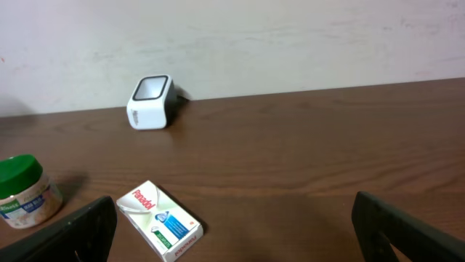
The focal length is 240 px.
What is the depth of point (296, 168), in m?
0.35
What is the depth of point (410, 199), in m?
0.28
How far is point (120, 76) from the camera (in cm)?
61.5
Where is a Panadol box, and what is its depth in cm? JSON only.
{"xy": [168, 228], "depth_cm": 26.3}
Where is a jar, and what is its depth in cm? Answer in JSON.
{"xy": [31, 199], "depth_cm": 30.5}
